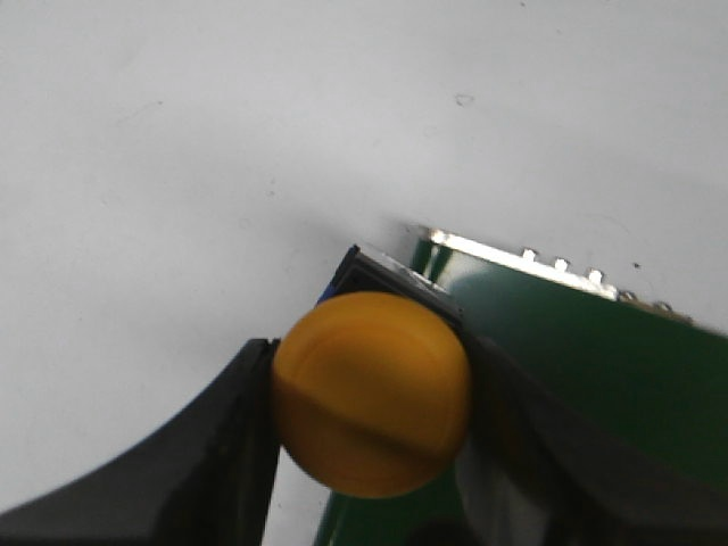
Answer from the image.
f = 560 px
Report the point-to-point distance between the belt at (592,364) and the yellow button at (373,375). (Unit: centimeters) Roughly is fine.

approx. 15 cm

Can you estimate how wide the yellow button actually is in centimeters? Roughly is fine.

approx. 4 cm

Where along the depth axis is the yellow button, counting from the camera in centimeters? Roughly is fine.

approx. 11 cm

